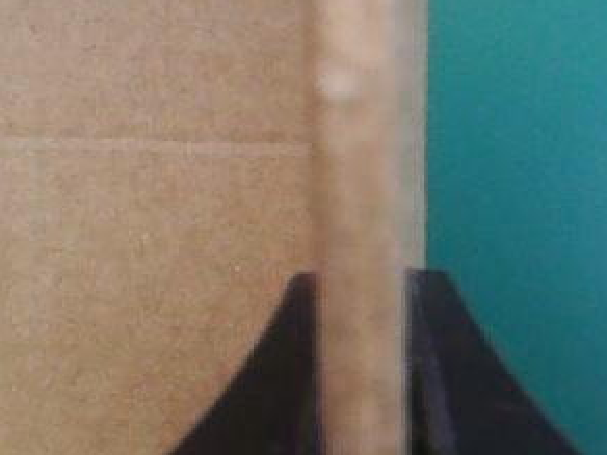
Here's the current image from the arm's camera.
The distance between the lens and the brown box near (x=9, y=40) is 0.164 m.
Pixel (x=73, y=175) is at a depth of 0.170 m.
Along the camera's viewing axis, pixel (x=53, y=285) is 0.176 m out.
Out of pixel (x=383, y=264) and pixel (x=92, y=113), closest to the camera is pixel (x=383, y=264).
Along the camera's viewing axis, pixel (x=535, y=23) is 0.434 m out.
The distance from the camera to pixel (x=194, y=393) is 0.180 m.
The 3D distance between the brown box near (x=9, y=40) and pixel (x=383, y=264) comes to 0.103 m.
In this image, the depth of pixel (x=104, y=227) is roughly 0.173 m.
